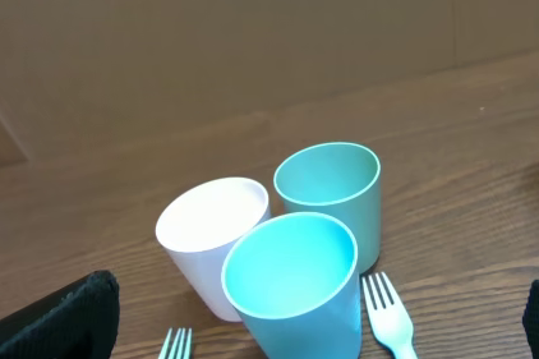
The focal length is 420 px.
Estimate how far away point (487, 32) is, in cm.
59.4
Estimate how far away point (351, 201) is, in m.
0.265
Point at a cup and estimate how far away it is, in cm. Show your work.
Position in the image: (210, 216)
Opposite edges: (193, 287), (225, 178)
Apparent size = √((225 - 193)² + (287 - 178)²) = 114 px
Real size ≈ 7.7 cm
Depth = focal length · real size / apparent size = 420 · 7.7 / 114 = 28.4 cm
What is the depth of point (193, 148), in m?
0.554
